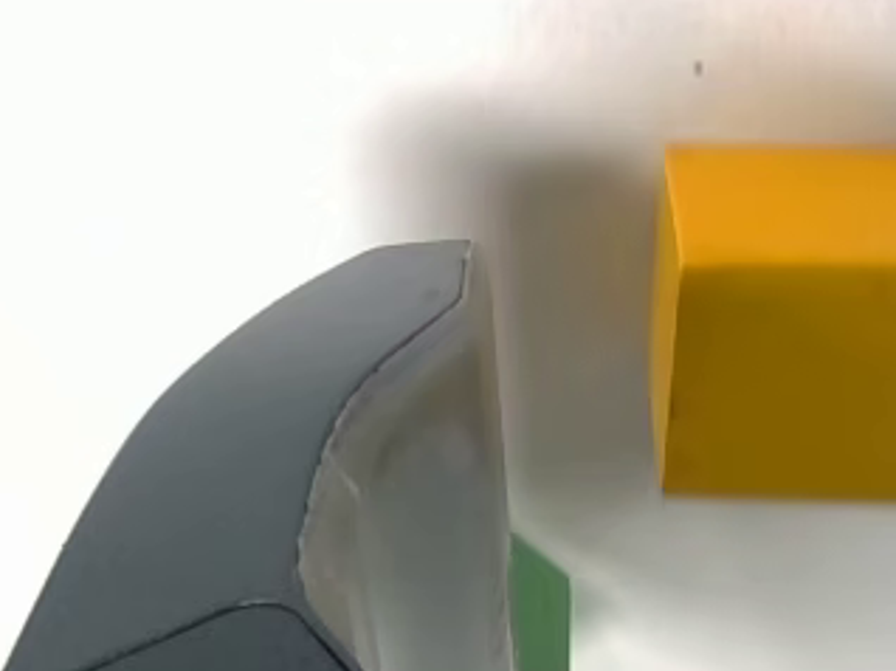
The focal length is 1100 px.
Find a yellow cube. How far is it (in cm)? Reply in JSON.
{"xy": [824, 339], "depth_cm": 14.8}
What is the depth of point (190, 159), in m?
0.184
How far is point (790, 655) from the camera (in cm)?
23.4
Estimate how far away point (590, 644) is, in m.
0.237
